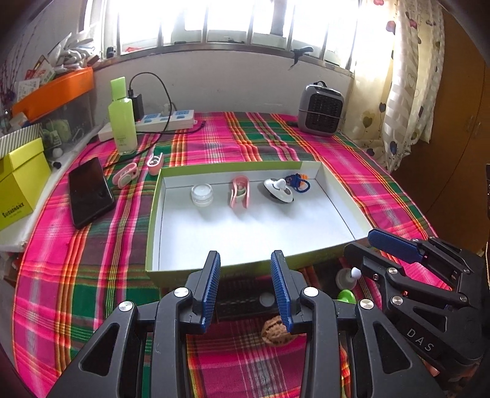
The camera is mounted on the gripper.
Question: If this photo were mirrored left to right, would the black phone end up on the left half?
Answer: no

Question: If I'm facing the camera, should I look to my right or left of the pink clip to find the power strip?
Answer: right

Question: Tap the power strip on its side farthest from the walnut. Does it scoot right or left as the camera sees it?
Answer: right

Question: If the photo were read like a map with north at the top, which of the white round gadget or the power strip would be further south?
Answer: the white round gadget

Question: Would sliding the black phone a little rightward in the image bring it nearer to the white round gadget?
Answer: yes

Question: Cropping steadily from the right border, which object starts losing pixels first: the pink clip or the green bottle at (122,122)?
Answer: the pink clip

